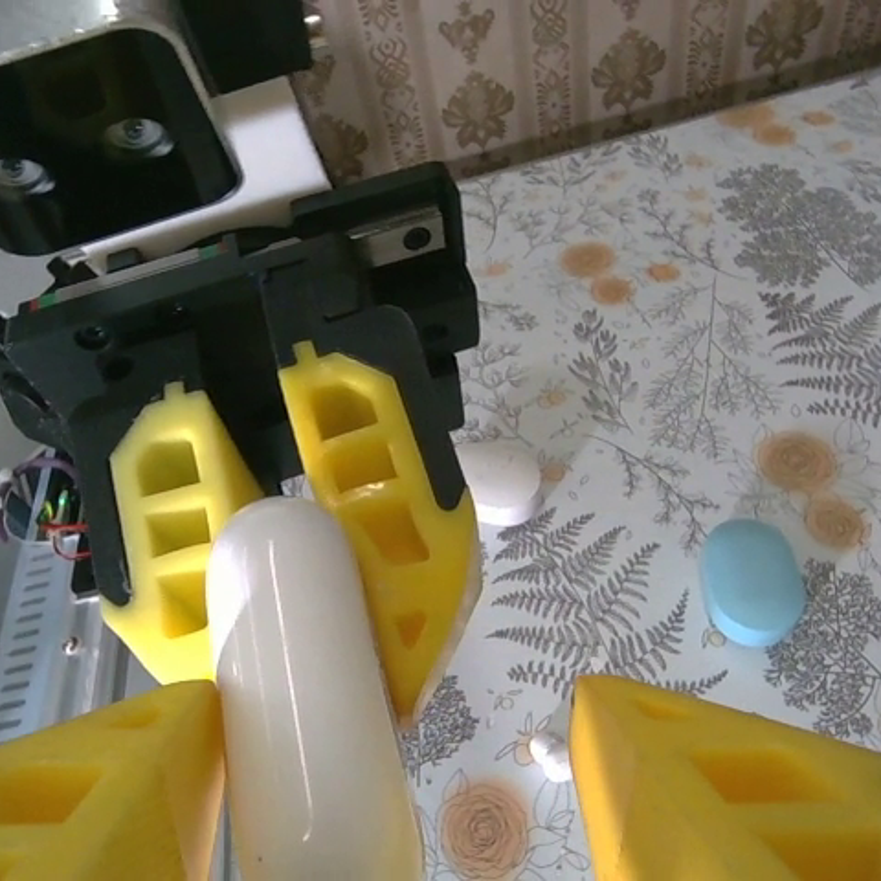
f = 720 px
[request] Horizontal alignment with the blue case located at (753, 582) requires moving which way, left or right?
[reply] right
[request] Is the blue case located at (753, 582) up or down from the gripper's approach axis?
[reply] down
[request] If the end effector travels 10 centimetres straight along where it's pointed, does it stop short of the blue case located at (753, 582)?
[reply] yep
